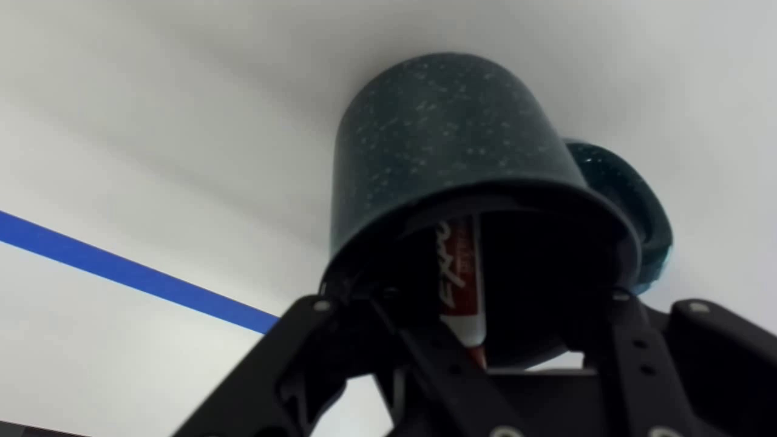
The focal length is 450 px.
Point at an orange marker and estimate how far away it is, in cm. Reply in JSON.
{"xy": [463, 274], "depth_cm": 14.0}
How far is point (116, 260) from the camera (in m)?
0.246
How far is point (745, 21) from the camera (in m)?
0.175
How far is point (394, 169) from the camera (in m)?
0.127
